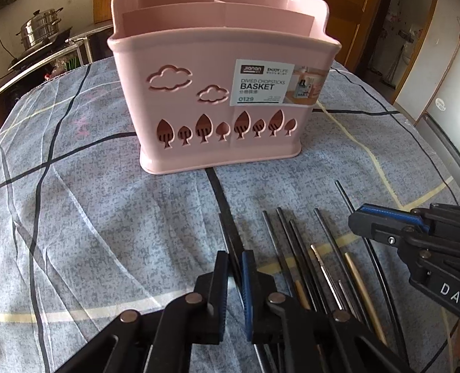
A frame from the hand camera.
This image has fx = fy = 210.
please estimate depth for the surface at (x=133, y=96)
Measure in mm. 110 millimetres.
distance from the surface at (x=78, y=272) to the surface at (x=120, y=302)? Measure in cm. 3.9 centimetres.
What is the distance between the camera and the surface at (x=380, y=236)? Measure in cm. 11.0 centimetres.
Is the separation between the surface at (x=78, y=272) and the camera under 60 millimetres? No.
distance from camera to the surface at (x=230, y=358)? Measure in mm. 89 millimetres.
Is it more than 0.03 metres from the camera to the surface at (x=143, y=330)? Yes.
